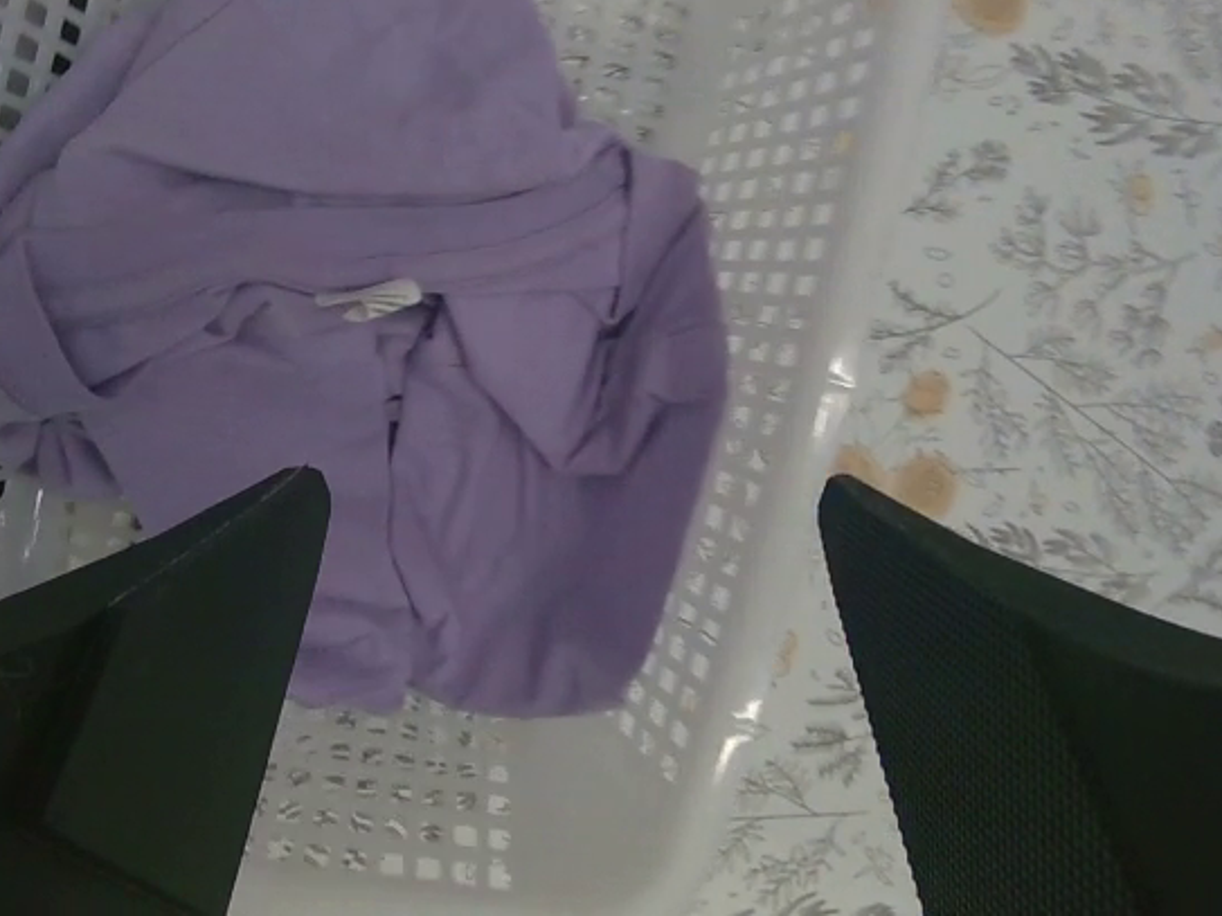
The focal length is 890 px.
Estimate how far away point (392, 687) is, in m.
0.29
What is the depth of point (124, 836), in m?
0.09
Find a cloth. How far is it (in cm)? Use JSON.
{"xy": [338, 115], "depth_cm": 26.2}
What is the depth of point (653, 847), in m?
0.25
